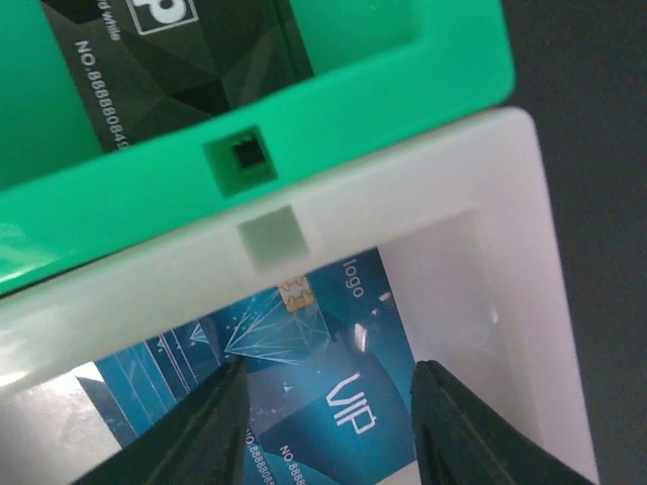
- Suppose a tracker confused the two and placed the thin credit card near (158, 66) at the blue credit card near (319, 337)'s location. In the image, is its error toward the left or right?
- right
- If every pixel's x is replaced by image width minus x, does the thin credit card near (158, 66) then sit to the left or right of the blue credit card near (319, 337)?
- right
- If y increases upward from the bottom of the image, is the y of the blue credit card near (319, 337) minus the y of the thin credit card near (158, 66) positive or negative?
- negative
